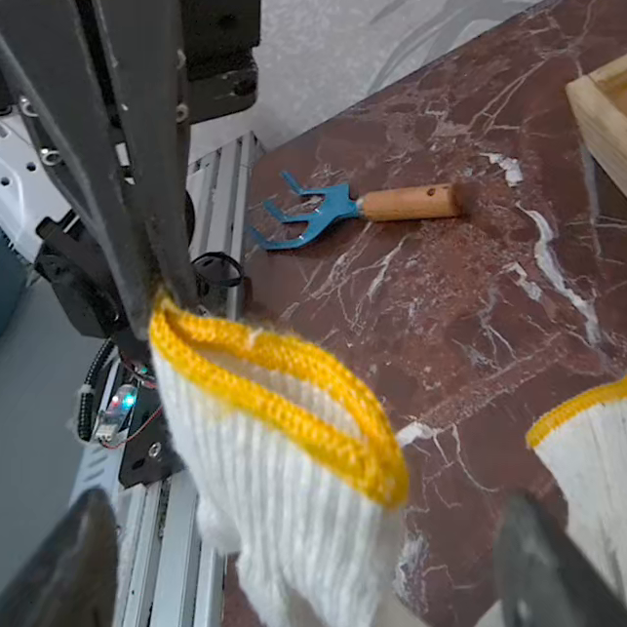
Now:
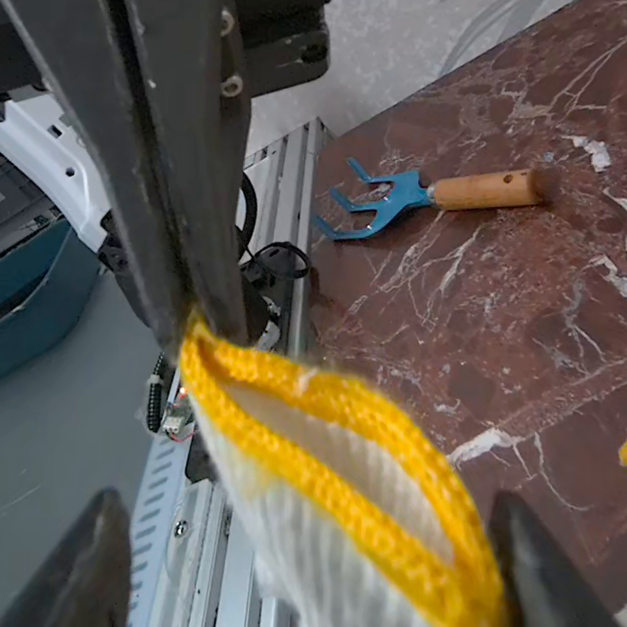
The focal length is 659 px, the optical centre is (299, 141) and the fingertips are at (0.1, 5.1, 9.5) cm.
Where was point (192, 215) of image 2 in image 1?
[158, 213]
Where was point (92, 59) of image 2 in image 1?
[74, 87]
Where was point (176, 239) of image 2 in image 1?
[146, 232]
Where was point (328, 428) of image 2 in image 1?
[270, 374]
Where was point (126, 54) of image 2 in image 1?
[102, 83]
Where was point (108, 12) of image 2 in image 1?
[87, 49]
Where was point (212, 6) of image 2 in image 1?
[170, 46]
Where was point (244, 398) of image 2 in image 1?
[205, 352]
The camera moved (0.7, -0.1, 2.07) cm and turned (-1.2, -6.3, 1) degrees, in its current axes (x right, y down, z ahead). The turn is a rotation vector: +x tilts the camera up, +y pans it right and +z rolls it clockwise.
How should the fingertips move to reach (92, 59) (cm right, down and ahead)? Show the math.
Same point in image 1: (74, 87)
Lens distortion: small
With the camera's turn undone = (74, 87) rotated by (1.2, 6.3, -1) degrees = (151, 78)
Disparity in x = 151 - 92 = 59 px
Pixels from centre = 151 - 299 = -148 px
Depth = (focal length × move right - pixels from centre × move ahead) / disparity = (659 × 0.7 - (-148) × 2.07) / 59 = (461.3 - (-306.36)) / 59 = 767.66 / 59 = 13.0 cm
Right of the camera = (x - centre x) × depth / focal length = (92 - 299) × 13.0 / 659 = -4.1 cm
Down from the camera = (y - centre y) × depth / focal length = (59 - 141) × 13.0 / 659 = -1.6 cm
From the fingertips = (right, down, depth) - fingertips = (-4.1, -1.6, 13.0) - (0.1, 5.1, 9.5) = (-4.2, -6.7, 3.5) cm
Between the fingers? no
